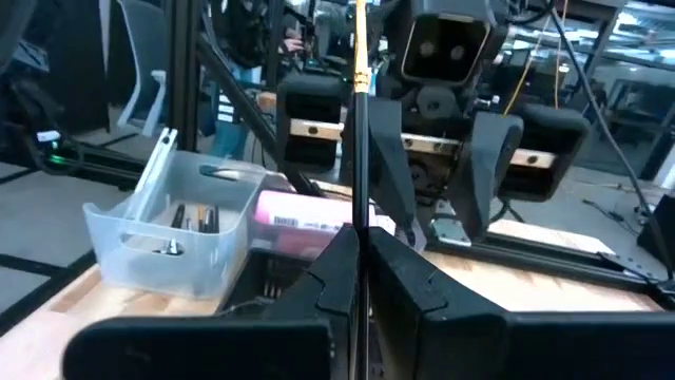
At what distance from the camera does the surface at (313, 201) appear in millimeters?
404 mm.
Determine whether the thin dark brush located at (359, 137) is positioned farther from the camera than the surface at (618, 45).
No.
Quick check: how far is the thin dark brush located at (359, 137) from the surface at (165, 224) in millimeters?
411 mm.
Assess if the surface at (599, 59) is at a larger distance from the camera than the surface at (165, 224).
Yes.
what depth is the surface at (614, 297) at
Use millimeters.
485 mm.
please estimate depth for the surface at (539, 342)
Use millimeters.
33 mm.
